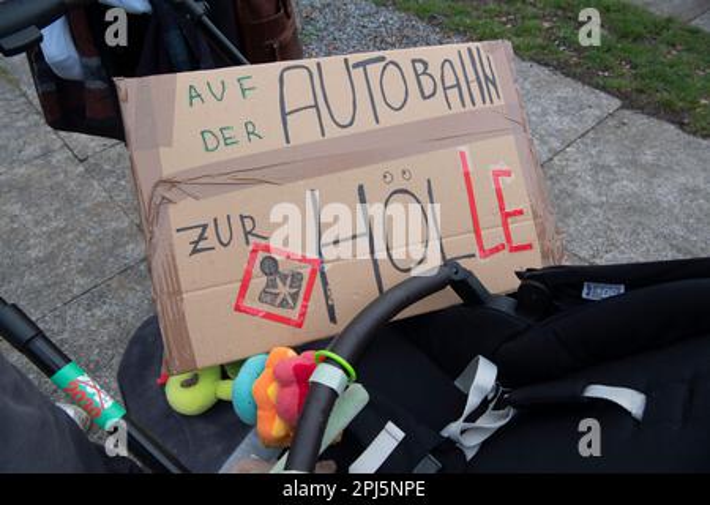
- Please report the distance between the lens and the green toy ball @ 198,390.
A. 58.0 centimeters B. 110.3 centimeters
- B
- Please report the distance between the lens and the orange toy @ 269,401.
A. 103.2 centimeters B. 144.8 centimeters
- A
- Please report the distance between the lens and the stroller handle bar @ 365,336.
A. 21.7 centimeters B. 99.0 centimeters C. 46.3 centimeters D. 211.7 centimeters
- B
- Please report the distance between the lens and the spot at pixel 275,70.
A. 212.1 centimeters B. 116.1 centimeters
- B
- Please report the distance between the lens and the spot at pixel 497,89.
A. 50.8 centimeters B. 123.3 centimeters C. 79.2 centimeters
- B
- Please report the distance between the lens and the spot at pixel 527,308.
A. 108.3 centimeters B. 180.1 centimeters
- A
